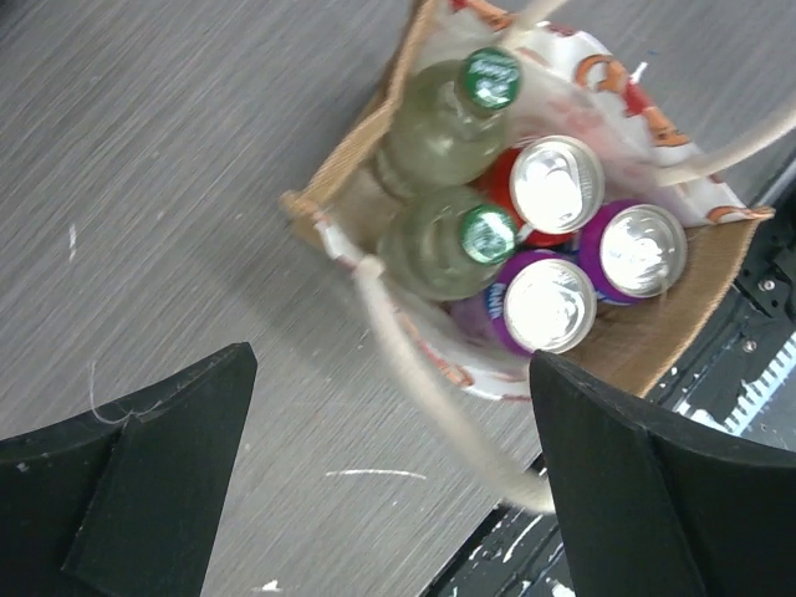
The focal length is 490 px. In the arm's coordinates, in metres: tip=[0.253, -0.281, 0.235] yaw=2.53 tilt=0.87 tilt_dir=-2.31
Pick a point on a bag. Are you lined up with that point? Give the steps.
Bag: at (578, 93)
Spot straight below the gripper: (379, 345)
Error right in the image ≈ 0.115 m
Error up in the image ≈ 0.127 m
Image right, in the arm's axes = (cos(yaw), sin(yaw)) = (cos(2.53), sin(2.53)) = (-0.819, 0.574)
Image up, in the arm's axes = (-sin(yaw), cos(yaw)) = (-0.574, -0.819)
Move = error right × image right + error up × image up = 0.115 × (-0.819, 0.574) + 0.127 × (-0.574, -0.819) = (-0.167, -0.038) m
New position = tip + move = (0.253, -0.281) + (-0.167, -0.038) = (0.086, -0.319) m
Distance to move = √((-0.167)² + (-0.038)²) = 0.171 m
Lined up (within 0.02 m)? 0.171 ≥ 0.02, so no
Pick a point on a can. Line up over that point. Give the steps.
Can: at (540, 304)
Spot straight below the gripper: (379, 345)
Error right in the image ≈ 0.101 m
Error up in the image ≈ 0.013 m
Image right, in the arm's axes = (cos(yaw), sin(yaw)) = (cos(2.53), sin(2.53)) = (-0.819, 0.574)
Image up, in the arm's axes = (-sin(yaw), cos(yaw)) = (-0.574, -0.819)
Move = error right × image right + error up × image up = 0.101 × (-0.819, 0.574) + 0.013 × (-0.574, -0.819) = (-0.090, 0.047) m
New position = tip + move = (0.253, -0.281) + (-0.090, 0.047) = (0.163, -0.234) m
Distance to move = √((-0.090)² + 0.047²) = 0.102 m
Already lined up (within 0.02 m)? 0.102 ≥ 0.02, so no
